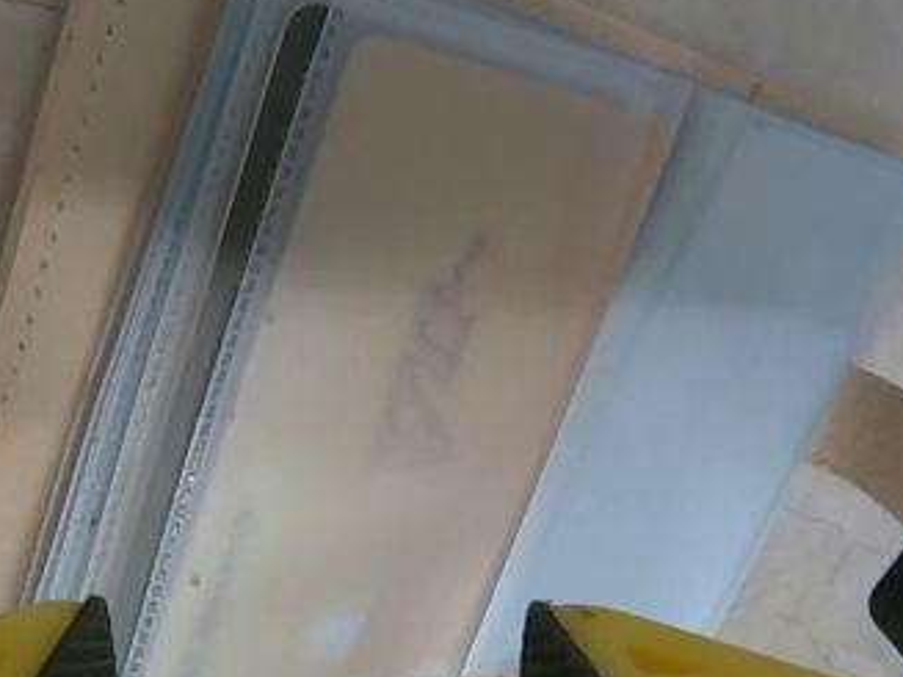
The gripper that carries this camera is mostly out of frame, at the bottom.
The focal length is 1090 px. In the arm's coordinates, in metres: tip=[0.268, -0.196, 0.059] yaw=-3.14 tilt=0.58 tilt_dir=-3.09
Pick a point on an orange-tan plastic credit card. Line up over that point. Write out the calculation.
Orange-tan plastic credit card: at (396, 413)
Spot straight below the gripper: (146, 466)
Offset right in the image: about 0.032 m
Offset up in the image: about -0.004 m
Image right, in the arm's axes = (cos(yaw), sin(yaw)) = (cos(-3.14), sin(-3.14)) = (-1.000, -0.002)
Image up, in the arm's axes = (-sin(yaw), cos(yaw)) = (0.002, -1.000)
Move = offset right * image right + offset up * image up = 0.032 * (-1.000, -0.002) + (-0.004) * (0.002, -1.000) = (-0.032, 0.004) m
Target = tip + move = (0.268, -0.196) + (-0.032, 0.004) = (0.236, -0.192) m
Distance to move = sqrt((-0.032)^2 + 0.004^2) = 0.032 m
Lined up before the move (within 0.02 m)? 0.032 >= 0.02, so no
